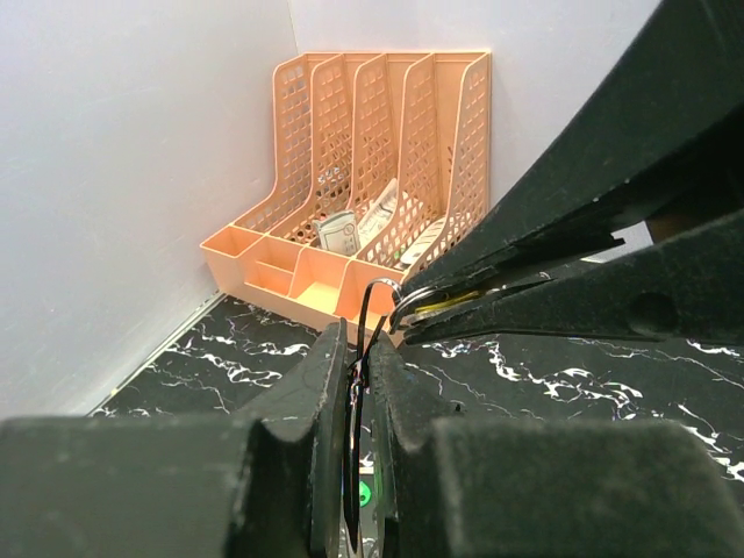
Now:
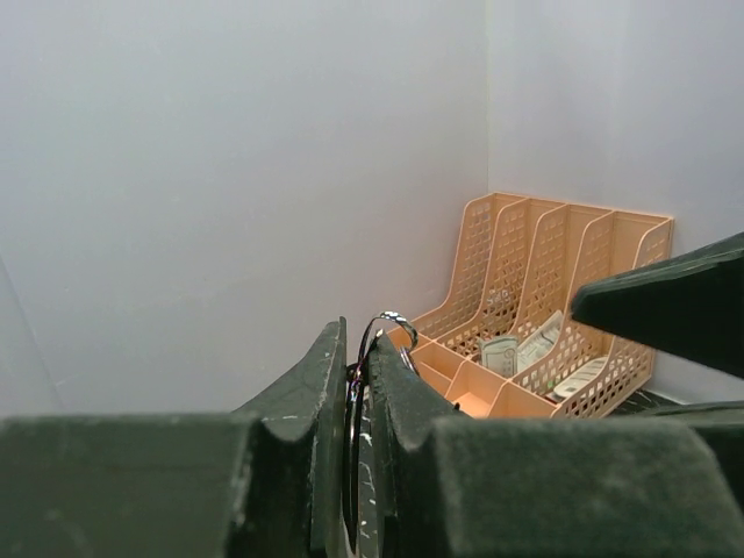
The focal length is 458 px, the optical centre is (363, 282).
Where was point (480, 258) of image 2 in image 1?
[303, 134]
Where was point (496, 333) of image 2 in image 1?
[334, 214]
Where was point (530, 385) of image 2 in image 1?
[376, 259]
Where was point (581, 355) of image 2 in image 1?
[422, 219]
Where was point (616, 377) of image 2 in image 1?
[457, 233]
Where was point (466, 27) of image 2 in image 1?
out of view
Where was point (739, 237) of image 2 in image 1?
moved
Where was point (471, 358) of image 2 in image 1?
[310, 244]
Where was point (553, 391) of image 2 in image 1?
[400, 260]
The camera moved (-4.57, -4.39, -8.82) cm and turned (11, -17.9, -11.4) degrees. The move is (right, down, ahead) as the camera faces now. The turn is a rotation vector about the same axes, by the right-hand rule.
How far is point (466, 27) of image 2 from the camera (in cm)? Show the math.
Match in image 1: out of view, so can't triangulate
Depth by eye ≈ 76.6 cm
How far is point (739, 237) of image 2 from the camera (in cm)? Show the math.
Match in image 1: it moved, so can't triangulate
Depth by eye ≈ 15.7 cm
